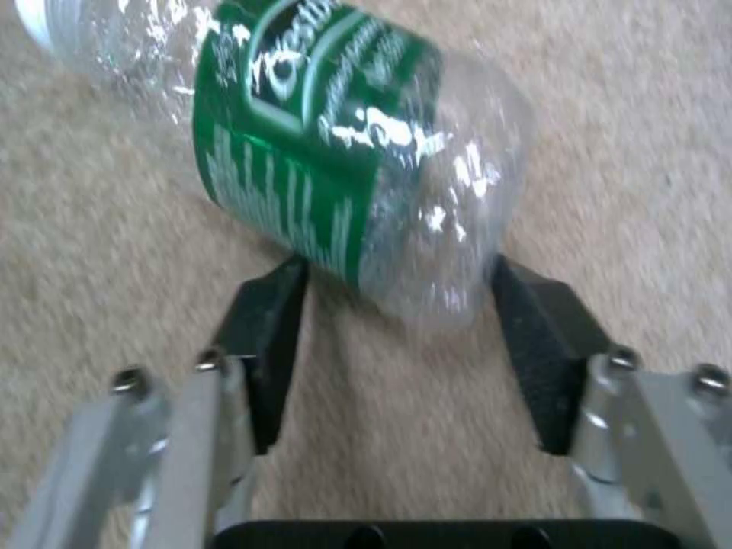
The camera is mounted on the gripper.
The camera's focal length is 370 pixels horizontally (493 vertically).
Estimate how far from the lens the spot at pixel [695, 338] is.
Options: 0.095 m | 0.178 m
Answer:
0.178 m
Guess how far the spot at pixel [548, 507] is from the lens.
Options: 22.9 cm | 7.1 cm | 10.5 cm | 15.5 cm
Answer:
15.5 cm
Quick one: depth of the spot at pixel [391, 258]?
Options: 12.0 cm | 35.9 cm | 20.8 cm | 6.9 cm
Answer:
12.0 cm
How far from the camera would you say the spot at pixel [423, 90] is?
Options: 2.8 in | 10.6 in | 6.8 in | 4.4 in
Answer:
4.4 in
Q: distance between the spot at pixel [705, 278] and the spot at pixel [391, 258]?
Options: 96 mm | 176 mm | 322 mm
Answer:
176 mm
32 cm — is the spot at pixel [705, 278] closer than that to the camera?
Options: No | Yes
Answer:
Yes
